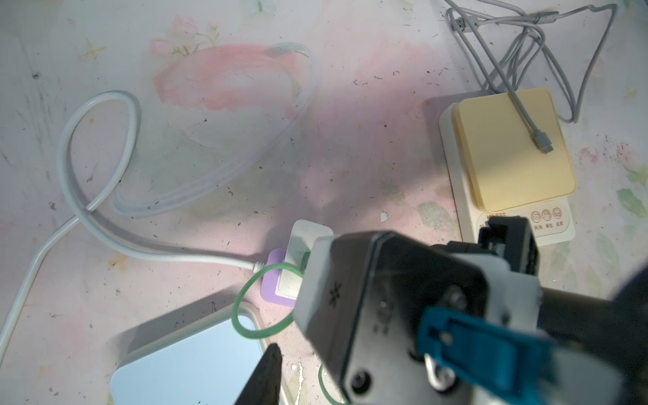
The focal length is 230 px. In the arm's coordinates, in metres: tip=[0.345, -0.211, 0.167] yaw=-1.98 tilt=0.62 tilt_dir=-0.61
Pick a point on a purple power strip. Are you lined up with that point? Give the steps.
Purple power strip: pixel (275, 258)
Where the gripper would land if lowered straight down: (316, 345)
Gap right in the image: about -0.022 m
Gap up in the image: about 0.031 m
Image right, in the arm's axes = (cos(yaw), sin(yaw)) = (cos(-1.98), sin(-1.98)) = (-0.398, -0.917)
Image up, in the arm's axes = (-sin(yaw), cos(yaw)) = (0.917, -0.398)
Move = gap right * image right + gap up * image up = -0.022 * (-0.398, -0.917) + 0.031 * (0.917, -0.398) = (0.037, 0.008) m
Goal = tip + move = (0.345, -0.211) + (0.037, 0.008) = (0.382, -0.203) m
Length of the move = sqrt(0.037^2 + 0.008^2) = 0.038 m
Lined up (within 0.02 m)? 0.038 >= 0.02, so no
